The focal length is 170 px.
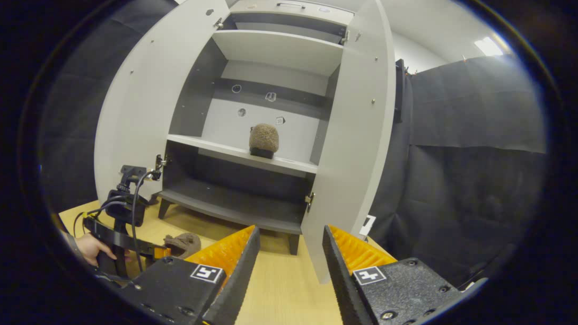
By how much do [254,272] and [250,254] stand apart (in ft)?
1.08

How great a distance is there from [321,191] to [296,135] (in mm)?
384

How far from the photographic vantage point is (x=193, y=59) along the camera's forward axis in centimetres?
39.0

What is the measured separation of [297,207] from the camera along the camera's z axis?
59.0cm

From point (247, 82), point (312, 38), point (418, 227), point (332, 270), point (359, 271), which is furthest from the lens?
point (418, 227)

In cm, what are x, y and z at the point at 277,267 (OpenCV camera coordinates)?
(-3.2, 32.0, 37.4)

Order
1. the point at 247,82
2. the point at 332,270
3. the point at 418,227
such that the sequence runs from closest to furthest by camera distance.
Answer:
1. the point at 332,270
2. the point at 247,82
3. the point at 418,227

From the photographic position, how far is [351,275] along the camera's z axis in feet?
0.22

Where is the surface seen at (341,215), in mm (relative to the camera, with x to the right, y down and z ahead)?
(85, 98, 254)

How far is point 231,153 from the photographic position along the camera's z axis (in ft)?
1.34

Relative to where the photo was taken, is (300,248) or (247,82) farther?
(247,82)

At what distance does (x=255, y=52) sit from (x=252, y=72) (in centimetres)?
12.6

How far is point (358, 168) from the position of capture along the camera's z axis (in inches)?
9.48

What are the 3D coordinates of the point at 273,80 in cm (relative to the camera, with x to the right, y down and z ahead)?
(-6.9, -41.4, 67.3)

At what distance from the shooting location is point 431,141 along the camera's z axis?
808mm

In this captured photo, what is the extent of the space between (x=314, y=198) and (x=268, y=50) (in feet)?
2.06

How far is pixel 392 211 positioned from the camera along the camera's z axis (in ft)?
3.46

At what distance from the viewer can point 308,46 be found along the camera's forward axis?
1.504 ft

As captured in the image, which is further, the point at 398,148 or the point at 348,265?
the point at 398,148

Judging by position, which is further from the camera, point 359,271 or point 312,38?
point 312,38

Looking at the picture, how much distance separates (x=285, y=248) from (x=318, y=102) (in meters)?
0.66

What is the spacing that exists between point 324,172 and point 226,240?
12.33 inches

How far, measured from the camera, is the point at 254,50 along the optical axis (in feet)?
1.75
